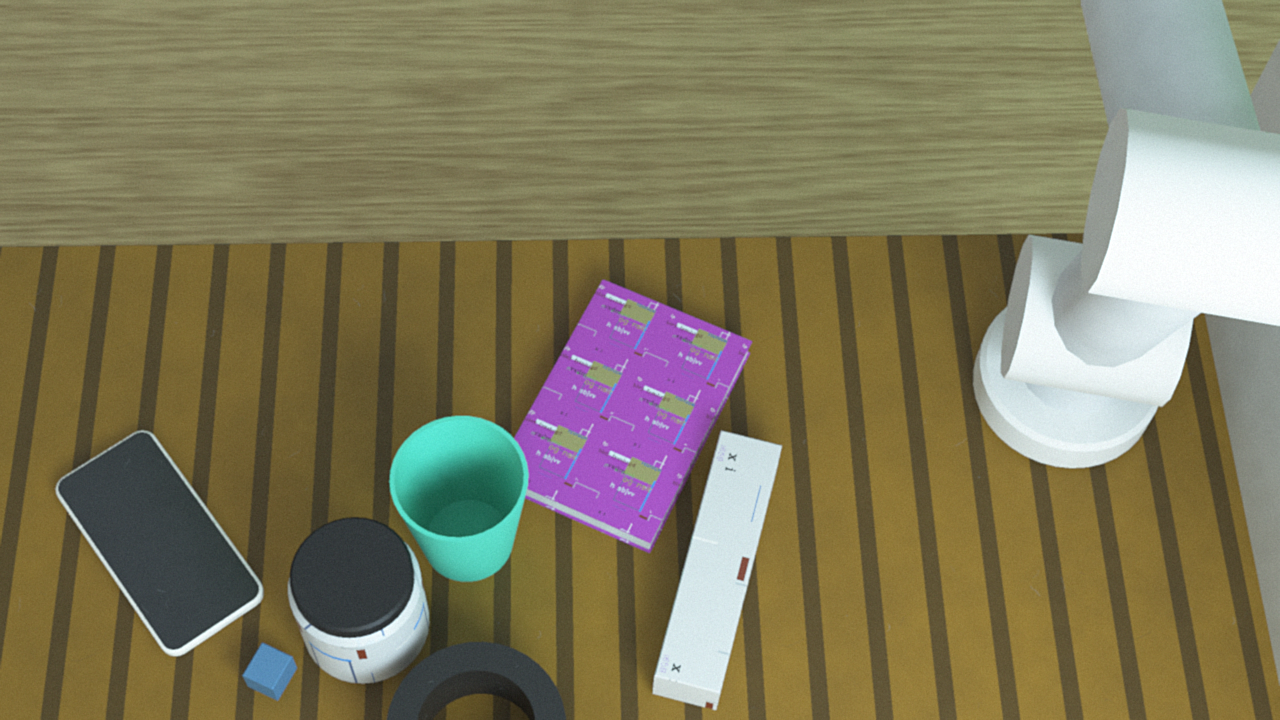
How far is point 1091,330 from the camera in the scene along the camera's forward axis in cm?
115.6

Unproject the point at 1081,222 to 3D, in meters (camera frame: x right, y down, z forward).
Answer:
(0.542, -0.169, 2.275)

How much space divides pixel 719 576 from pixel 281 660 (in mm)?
295

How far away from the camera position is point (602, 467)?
1300mm

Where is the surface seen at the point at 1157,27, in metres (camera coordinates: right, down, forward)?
(0.287, -0.185, 1.029)

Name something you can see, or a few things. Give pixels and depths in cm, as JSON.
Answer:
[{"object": "jar", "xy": [358, 600], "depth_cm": 116.5}, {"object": "box", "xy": [717, 571], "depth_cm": 124.4}]

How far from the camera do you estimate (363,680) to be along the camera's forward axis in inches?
48.39

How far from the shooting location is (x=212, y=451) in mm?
1319

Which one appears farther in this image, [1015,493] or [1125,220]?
[1015,493]

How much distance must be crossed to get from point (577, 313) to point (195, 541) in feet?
1.056

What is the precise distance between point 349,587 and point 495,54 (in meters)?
1.320

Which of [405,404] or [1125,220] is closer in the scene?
[1125,220]

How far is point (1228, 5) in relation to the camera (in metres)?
2.443

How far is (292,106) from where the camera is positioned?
2.329m

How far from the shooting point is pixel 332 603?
1164 mm

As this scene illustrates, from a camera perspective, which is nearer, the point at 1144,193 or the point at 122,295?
the point at 1144,193

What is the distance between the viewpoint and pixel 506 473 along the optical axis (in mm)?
1248

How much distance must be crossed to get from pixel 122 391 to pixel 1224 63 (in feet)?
2.588
